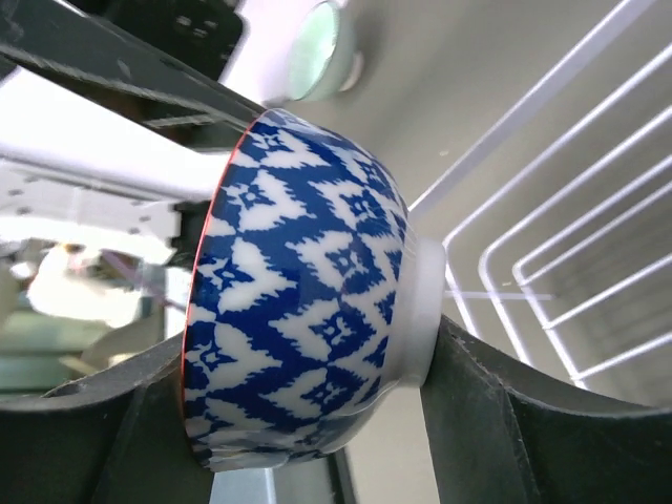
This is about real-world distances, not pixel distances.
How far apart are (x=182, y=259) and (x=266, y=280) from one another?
1.459ft

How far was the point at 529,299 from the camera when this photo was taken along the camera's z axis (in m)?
0.271

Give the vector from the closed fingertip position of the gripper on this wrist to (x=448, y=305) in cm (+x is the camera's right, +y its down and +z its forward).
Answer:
(9.3, 1.9, 17.7)

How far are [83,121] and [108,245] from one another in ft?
1.165

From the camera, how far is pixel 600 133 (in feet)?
0.814

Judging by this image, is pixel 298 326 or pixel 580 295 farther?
pixel 580 295

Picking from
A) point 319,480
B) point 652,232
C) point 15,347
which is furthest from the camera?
point 15,347

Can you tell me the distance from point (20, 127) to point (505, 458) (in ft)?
2.762

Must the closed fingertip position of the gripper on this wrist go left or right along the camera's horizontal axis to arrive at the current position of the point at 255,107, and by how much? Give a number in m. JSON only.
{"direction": "left", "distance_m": 0.022}

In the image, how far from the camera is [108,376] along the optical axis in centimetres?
8.3

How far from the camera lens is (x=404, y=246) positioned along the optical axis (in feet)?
0.357

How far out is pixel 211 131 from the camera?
16.5cm

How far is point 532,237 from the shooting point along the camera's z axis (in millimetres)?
275

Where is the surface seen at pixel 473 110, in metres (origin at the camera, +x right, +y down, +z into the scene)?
(0.112, -0.118, 0.333)

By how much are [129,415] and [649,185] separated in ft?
0.874

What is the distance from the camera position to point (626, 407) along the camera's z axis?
0.205 ft

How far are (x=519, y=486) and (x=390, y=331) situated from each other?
4.3cm

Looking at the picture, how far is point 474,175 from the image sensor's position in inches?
12.71

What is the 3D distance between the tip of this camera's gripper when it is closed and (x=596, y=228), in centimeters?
18.8

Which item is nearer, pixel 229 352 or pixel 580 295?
pixel 229 352

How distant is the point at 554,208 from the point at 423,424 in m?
0.192

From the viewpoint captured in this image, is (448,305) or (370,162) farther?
(448,305)

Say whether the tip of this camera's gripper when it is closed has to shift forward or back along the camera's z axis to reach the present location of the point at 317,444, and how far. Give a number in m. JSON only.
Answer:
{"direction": "back", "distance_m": 0.047}

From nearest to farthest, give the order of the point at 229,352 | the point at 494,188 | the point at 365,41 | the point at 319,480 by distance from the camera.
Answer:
the point at 229,352 < the point at 494,188 < the point at 319,480 < the point at 365,41

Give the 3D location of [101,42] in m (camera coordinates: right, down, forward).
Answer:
(-0.069, -0.063, 0.120)

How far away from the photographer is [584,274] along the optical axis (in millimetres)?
245

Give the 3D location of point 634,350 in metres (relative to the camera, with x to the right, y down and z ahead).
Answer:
(0.159, 0.050, 0.216)
